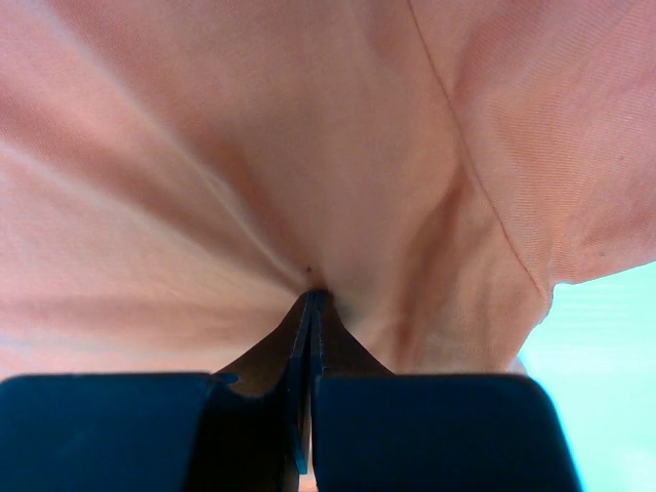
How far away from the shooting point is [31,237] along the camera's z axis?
15.1cm

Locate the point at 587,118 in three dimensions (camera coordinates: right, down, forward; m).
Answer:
(0.060, -0.031, 0.094)

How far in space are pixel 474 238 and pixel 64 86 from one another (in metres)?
0.122

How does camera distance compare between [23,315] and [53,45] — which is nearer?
[53,45]

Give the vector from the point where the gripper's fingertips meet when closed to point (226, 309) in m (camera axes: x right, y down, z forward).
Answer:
(-0.036, 0.005, 0.011)

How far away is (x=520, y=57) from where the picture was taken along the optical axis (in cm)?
8.7

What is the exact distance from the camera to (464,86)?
93mm

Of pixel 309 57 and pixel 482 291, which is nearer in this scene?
pixel 309 57

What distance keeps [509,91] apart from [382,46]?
3.1 cm

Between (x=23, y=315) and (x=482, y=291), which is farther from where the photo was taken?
(x=23, y=315)

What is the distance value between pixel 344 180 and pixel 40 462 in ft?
0.314

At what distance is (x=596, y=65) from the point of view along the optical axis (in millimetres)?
87

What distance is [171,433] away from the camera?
31 mm

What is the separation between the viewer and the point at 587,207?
10.6 cm

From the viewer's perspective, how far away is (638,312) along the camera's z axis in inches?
5.26

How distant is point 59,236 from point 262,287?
77 millimetres

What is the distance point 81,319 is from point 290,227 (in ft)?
0.391

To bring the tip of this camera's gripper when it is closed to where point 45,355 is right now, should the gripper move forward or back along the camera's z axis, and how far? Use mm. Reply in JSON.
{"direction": "forward", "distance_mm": 58}

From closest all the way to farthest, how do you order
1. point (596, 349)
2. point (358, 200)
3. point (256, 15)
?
point (256, 15) → point (358, 200) → point (596, 349)

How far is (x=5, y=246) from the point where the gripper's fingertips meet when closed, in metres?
0.123

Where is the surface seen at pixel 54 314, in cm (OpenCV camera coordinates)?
(-12.5, 3.0, 18.2)

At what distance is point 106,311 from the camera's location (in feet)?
0.571

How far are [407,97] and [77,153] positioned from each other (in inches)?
3.90

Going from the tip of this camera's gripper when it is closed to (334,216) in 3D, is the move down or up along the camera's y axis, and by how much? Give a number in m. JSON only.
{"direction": "up", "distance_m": 0.029}

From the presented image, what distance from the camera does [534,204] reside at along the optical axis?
10.8 centimetres

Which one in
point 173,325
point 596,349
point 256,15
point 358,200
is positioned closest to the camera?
point 256,15

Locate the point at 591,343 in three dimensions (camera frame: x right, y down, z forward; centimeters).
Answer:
(9.6, 3.5, 14.6)
